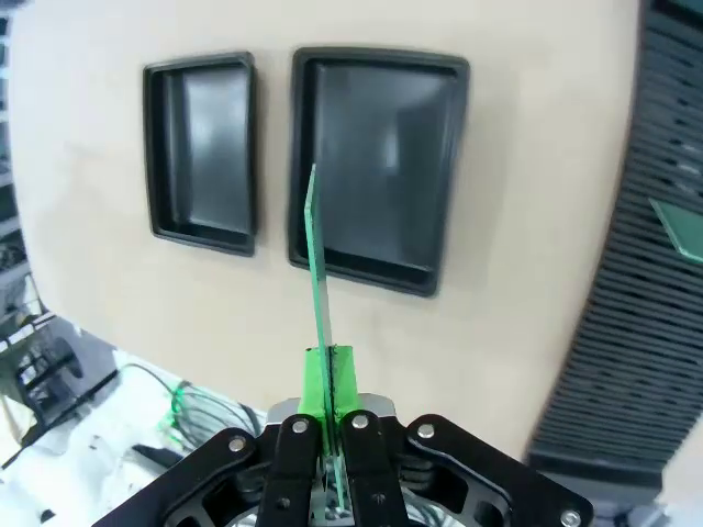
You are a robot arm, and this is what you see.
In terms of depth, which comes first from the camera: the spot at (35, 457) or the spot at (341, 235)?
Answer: spot at (341, 235)
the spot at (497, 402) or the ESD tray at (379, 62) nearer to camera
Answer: ESD tray at (379, 62)
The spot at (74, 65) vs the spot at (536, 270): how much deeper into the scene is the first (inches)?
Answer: 3.1
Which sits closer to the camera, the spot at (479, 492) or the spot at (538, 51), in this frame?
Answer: spot at (479, 492)
